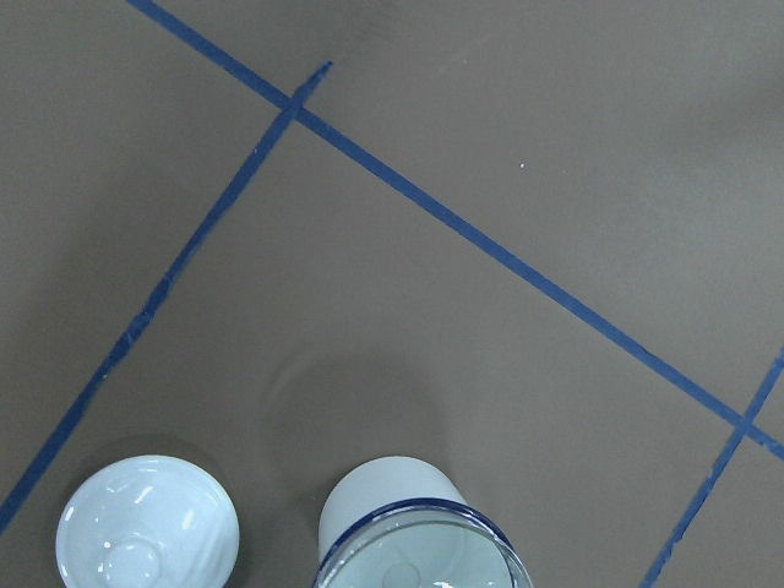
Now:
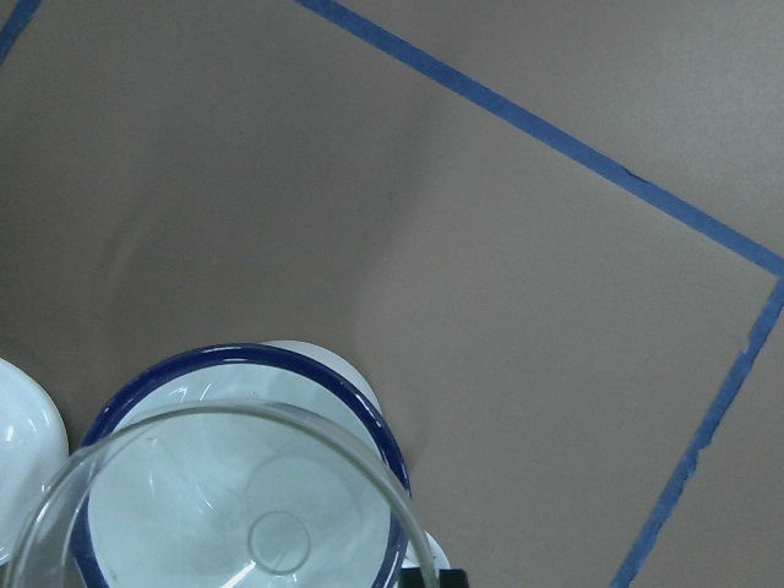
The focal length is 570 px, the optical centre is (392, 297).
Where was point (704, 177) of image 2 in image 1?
[693, 354]
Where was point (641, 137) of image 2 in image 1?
[653, 324]
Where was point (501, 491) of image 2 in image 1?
[540, 569]
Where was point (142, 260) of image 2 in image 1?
[299, 392]
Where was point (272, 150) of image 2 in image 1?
[400, 317]
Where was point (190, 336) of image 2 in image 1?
[330, 450]
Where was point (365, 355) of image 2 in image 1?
[454, 469]
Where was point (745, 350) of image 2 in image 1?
[709, 475]
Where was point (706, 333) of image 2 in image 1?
[684, 463]
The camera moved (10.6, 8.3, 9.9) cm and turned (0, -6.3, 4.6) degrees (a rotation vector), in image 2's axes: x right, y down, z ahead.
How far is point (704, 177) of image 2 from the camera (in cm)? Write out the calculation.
Same point in image 1: (693, 354)
Lens distortion: small
Corrected for the turn = (693, 354) rotated by (0, 6.3, -4.6) degrees = (782, 329)
Disparity in y = 329 - 177 = 152 px
Pixels from centre = 329 - 297 = 32 px
Depth = (focal length · move down - pixels from centre · move ahead) / disparity = (570 · 8.3 - 32 · 9.9) / 152 = (4731 - 316.8) / 152 = 4414.2 / 152 = 29.0 cm
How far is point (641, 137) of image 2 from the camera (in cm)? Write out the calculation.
Same point in image 1: (653, 324)
Lens distortion: small
Corrected for the turn = (653, 324) rotated by (0, 6.3, -4.6) degrees = (735, 301)
Disparity in y = 301 - 137 = 164 px
Pixels from centre = 301 - 297 = 4 px
Depth = (focal length · move down - pixels from centre · move ahead) / disparity = (570 · 8.3 - 4 · 9.9) / 164 = (4731 - 39.6) / 164 = 4691.4 / 164 = 28.6 cm
